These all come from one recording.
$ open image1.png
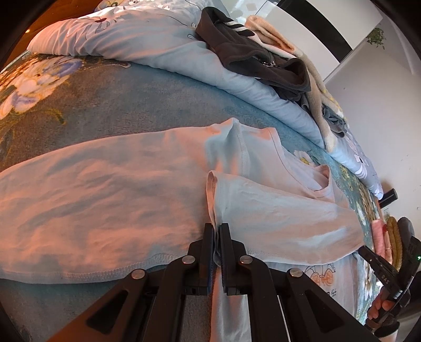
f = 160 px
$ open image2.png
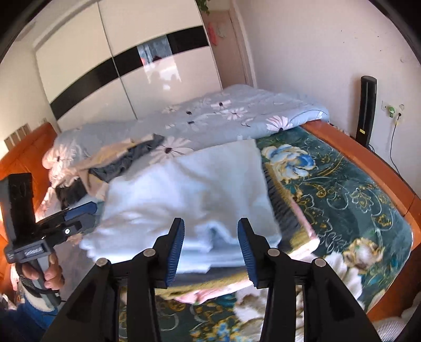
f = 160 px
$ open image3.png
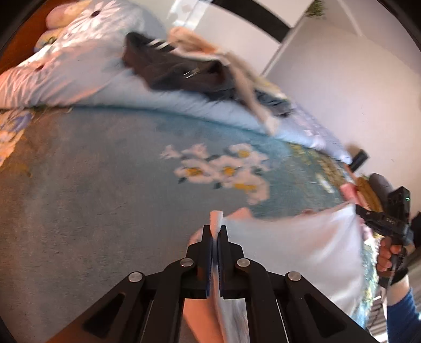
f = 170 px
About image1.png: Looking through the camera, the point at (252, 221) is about 14.5 centimetres away.
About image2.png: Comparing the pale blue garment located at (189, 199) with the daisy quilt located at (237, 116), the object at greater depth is the daisy quilt.
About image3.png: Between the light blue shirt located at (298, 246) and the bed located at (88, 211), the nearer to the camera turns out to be the bed.
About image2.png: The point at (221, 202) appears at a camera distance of 17.3 centimetres.
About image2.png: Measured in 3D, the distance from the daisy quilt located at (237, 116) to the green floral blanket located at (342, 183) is 53.9 centimetres.
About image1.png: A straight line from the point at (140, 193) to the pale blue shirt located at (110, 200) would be 2.5 centimetres long.
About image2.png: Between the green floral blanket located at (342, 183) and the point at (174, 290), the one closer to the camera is the point at (174, 290).
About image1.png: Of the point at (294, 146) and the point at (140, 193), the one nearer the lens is the point at (140, 193).
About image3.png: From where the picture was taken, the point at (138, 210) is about 16.7 centimetres away.
